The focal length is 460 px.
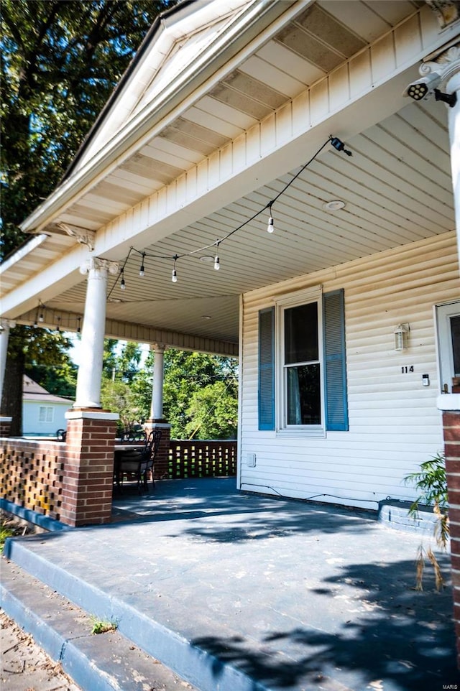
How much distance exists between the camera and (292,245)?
5.32 meters

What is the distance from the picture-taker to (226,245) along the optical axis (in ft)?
17.6

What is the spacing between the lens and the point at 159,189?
4.34m

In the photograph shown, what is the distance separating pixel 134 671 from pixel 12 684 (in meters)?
0.68

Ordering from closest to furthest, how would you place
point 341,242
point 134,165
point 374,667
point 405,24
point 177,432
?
point 374,667 → point 405,24 → point 134,165 → point 341,242 → point 177,432

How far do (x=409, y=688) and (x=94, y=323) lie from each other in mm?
4182

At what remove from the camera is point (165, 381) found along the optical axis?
20.1 metres

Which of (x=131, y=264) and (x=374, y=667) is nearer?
(x=374, y=667)

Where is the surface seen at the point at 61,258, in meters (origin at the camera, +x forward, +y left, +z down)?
(5.99, 2.18, -1.12)

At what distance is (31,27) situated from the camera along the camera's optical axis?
980cm

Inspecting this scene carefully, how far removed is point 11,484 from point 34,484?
104cm

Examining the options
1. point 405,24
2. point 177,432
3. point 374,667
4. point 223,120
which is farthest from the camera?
point 177,432

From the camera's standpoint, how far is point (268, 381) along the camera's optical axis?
21.8 ft

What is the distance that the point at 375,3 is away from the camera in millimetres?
2432

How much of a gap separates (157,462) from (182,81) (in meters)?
7.45

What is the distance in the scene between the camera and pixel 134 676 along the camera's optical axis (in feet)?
6.57

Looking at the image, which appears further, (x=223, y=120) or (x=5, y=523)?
(x=5, y=523)

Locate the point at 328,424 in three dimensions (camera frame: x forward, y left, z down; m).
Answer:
(5.78, -1.22, 0.98)

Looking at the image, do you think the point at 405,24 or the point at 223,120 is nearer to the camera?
the point at 405,24

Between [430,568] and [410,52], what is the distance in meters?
3.20

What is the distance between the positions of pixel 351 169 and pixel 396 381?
2.50 metres

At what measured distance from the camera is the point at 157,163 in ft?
12.9

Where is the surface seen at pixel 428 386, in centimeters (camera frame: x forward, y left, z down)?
(489, -209, 43)
